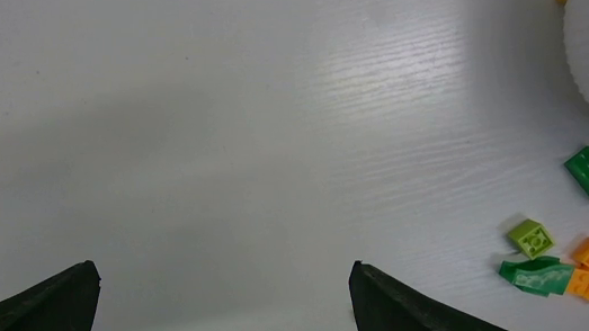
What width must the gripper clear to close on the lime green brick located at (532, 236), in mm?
19 mm
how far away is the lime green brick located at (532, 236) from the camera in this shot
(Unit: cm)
26 cm
